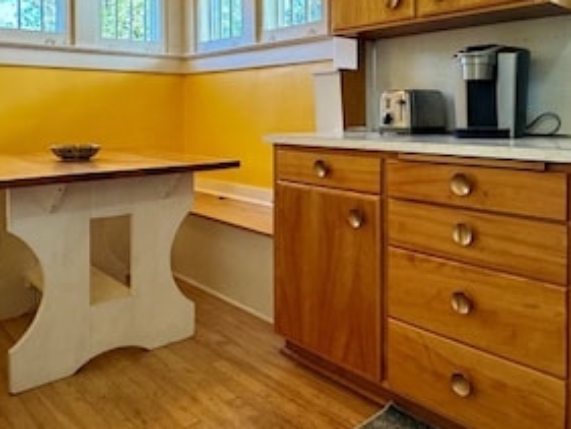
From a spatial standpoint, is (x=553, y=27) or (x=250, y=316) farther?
(x=250, y=316)

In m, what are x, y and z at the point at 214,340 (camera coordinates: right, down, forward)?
(-0.30, 0.53, 2.47)

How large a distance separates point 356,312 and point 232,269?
114 cm

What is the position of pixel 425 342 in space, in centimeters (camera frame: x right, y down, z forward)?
(43, 37, 166)

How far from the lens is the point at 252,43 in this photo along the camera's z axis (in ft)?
10.2

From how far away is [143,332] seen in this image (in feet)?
7.84

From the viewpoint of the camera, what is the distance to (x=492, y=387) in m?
1.50

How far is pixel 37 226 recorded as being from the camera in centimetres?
204

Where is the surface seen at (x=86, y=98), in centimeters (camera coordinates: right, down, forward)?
(-130, -79, 341)

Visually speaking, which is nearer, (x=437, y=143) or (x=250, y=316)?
(x=437, y=143)

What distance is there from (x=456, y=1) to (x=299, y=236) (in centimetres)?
104

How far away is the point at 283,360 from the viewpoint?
226cm

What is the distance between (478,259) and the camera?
1465mm

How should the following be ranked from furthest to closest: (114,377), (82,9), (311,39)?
(82,9)
(311,39)
(114,377)

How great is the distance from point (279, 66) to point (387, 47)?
0.90 m

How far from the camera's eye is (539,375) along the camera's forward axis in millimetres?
1396

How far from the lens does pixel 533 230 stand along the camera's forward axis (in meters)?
1.33

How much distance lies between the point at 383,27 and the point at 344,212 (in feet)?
2.56

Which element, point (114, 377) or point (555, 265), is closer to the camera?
point (555, 265)

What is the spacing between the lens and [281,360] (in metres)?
2.26

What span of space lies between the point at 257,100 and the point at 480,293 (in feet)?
6.80

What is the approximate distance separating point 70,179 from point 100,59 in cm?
182

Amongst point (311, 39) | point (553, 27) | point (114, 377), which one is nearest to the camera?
point (553, 27)
